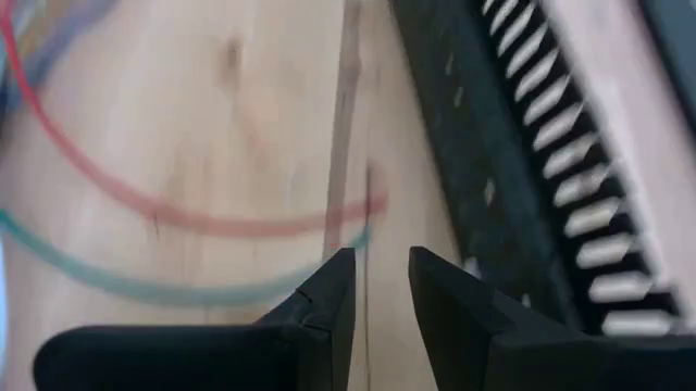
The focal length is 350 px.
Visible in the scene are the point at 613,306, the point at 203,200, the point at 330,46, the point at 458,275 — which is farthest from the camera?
the point at 330,46

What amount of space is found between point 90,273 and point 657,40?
35.7 centimetres

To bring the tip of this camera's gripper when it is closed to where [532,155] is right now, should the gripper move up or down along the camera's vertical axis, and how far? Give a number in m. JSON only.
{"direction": "up", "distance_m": 0.033}

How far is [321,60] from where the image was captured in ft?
0.571

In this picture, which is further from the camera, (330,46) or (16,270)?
(330,46)

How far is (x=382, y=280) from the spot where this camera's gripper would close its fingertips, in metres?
0.037

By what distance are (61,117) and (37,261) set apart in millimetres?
56

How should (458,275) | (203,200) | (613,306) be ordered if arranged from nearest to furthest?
(458,275), (613,306), (203,200)

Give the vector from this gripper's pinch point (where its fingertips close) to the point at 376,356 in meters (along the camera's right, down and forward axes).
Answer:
(0.000, 0.042, 0.023)

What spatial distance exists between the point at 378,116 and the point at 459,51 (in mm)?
45

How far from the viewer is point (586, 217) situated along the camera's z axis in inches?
4.38

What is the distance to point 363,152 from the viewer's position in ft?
0.530

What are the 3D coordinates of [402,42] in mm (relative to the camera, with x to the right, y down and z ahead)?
(28, -82, 187)

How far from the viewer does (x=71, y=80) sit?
0.142 m

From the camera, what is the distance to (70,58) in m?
0.145

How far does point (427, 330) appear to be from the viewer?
88 mm

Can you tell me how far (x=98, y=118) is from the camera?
139mm

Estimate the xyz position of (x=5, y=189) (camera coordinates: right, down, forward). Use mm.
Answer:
(-122, -3, 124)

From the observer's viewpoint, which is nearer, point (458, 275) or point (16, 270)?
point (458, 275)

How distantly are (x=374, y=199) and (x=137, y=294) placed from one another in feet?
0.317

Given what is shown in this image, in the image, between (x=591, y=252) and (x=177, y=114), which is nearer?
(x=591, y=252)

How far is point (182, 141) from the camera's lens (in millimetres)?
144

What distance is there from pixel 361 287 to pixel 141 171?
97 mm

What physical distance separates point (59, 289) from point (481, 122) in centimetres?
16.2

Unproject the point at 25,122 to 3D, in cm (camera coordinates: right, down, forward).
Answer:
(-12.3, -2.8, 13.3)

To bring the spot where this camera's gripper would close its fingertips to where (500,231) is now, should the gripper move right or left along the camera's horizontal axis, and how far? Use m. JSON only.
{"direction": "right", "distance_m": 0.045}

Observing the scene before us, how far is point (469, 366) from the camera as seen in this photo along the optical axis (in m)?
0.066
